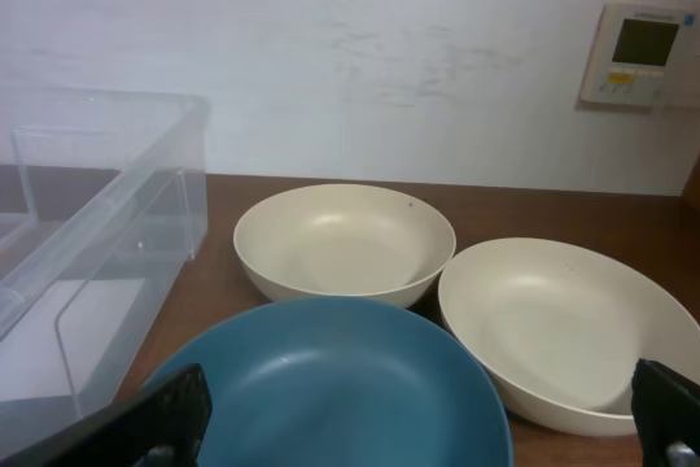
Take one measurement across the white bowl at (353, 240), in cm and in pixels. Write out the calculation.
Real span ≈ 19.8 cm
Opposite edges: (233, 238), (453, 249)
Span in pixels = sqrt((453 - 233)^2 + (249 - 238)^2) = 220 px
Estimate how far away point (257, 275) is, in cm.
33.2
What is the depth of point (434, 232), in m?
0.43
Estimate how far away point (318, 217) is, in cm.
46.8
